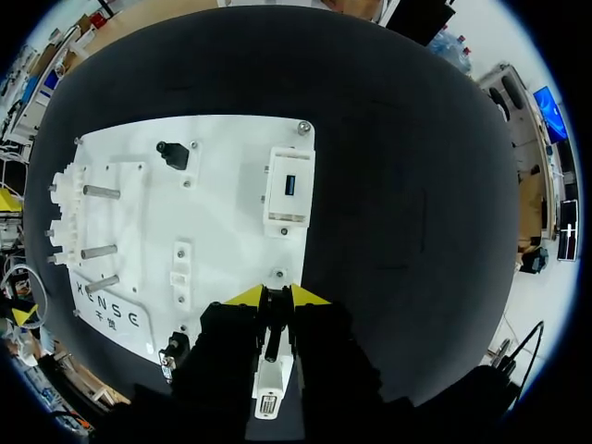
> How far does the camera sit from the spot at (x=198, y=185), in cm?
13.3 cm.
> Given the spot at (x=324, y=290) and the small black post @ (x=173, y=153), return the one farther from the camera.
The spot at (x=324, y=290).
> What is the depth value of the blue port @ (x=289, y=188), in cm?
11.5 cm.
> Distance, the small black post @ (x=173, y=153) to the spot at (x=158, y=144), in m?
0.012 m.
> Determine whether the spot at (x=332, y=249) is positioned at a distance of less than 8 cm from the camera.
Nope.
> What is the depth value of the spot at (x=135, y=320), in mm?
131 mm.
